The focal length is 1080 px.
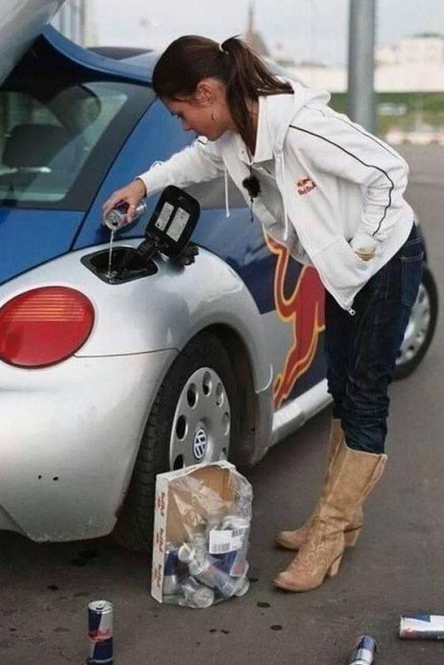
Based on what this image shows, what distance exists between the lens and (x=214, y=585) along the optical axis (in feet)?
10.2

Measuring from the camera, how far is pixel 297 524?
12.3 feet

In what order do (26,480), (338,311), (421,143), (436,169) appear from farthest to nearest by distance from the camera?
(421,143) → (436,169) → (338,311) → (26,480)

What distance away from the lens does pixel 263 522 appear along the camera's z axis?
12.4ft

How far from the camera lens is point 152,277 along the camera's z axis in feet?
10.0

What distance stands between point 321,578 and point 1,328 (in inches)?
48.9

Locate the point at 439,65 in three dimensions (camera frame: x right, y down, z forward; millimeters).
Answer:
(5034, -6167, 24975)

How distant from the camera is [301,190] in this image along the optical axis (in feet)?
9.72

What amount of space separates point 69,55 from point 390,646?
2.18 metres

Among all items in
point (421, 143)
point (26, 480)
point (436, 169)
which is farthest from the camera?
point (421, 143)

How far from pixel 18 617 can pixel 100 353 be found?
810 mm

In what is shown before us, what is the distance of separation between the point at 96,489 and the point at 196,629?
485 millimetres

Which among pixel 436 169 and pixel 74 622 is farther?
pixel 436 169

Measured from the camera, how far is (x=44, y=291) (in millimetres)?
2886

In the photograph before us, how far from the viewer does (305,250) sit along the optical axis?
309cm

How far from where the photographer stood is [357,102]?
314 inches

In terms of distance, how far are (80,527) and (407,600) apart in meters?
1.00

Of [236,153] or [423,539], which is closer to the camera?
[236,153]

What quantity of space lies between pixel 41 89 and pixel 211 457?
1.40 meters

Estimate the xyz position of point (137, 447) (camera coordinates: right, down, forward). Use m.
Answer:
(-0.23, 0.32, 2.98)

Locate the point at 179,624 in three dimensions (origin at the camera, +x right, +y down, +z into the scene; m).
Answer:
(-0.12, 0.81, 3.01)

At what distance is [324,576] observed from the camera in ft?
10.8

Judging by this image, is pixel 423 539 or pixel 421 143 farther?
pixel 421 143
